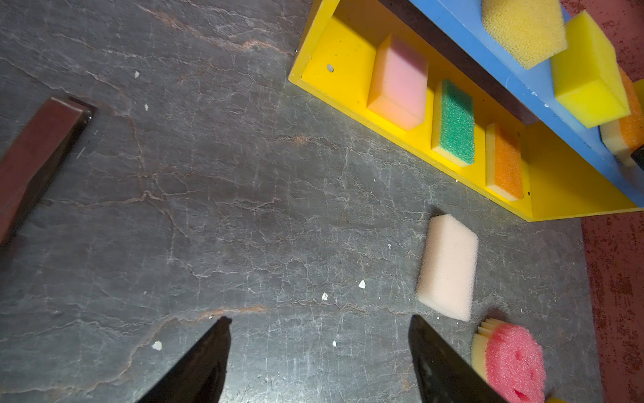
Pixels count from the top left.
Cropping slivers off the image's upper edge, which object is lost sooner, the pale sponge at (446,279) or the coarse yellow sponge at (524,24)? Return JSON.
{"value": "the coarse yellow sponge"}
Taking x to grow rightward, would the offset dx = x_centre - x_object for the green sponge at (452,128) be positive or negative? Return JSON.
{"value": "negative"}
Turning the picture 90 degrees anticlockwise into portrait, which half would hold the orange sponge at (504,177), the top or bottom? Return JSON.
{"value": "top"}
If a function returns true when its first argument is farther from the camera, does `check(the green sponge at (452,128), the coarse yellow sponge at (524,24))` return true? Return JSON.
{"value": "yes"}
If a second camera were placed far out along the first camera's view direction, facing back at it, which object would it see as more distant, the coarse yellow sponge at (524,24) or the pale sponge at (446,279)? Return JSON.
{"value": "the coarse yellow sponge"}
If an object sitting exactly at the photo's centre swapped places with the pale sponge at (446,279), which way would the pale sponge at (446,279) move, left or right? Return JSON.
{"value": "left"}
